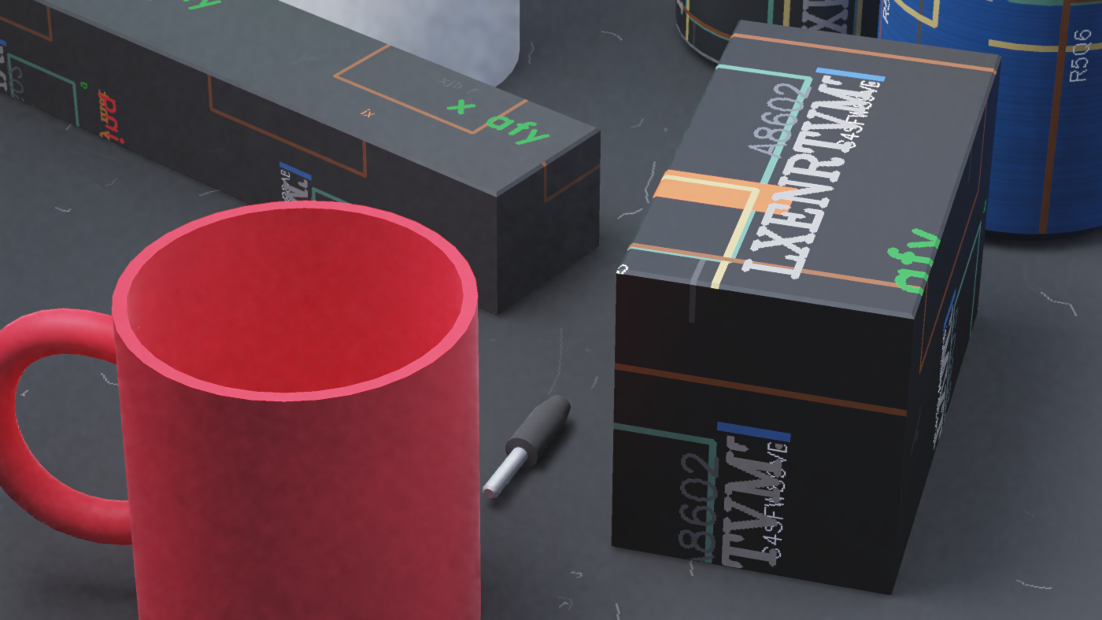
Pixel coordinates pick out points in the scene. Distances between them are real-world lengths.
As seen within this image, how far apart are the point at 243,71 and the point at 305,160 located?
32 millimetres

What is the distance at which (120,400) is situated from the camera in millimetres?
671

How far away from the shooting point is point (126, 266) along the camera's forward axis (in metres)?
0.836

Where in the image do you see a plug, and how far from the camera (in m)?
(530, 442), 0.757 m

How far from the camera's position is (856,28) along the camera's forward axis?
0.906 meters

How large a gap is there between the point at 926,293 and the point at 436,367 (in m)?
0.116

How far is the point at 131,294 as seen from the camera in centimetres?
67.2

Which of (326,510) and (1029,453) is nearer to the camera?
(326,510)

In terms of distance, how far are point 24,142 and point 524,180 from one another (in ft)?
0.547

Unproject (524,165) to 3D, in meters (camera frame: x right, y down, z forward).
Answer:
(-0.007, -0.037, 0.808)

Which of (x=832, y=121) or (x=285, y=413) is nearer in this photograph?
(x=285, y=413)

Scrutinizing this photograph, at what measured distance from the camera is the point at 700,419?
709 millimetres

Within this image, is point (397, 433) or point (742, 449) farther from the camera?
point (742, 449)

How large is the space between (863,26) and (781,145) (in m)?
0.178

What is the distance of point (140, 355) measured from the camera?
2.127 feet

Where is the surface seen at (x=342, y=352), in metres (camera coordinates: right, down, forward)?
(-0.047, 0.010, 0.717)

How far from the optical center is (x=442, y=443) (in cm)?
66.1

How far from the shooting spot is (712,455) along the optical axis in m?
0.713
